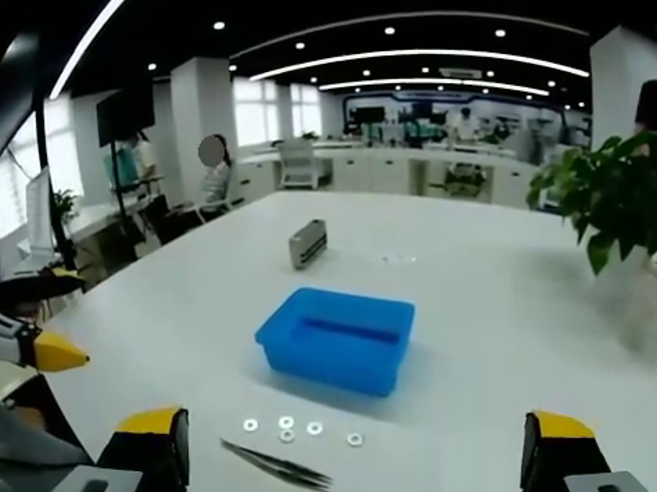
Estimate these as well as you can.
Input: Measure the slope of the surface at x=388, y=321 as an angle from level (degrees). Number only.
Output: 82
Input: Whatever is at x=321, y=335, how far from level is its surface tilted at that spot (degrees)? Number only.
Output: 3
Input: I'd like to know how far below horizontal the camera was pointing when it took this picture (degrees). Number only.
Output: 23
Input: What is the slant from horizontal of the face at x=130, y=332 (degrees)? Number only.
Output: 0
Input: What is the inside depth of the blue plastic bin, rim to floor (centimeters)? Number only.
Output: 5
